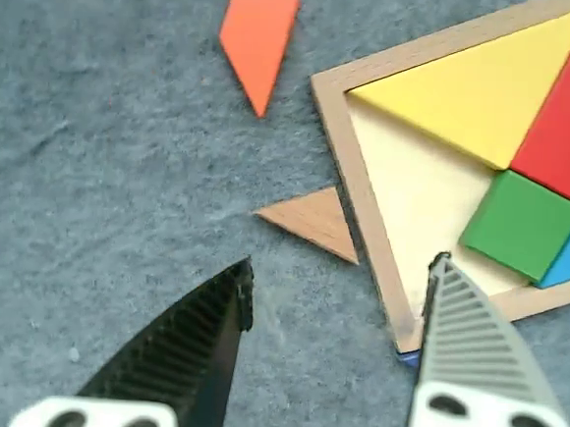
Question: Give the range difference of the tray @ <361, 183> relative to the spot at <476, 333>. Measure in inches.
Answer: 3.4

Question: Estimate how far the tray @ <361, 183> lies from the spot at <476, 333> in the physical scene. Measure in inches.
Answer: 3.7

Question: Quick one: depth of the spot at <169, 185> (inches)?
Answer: 7.3

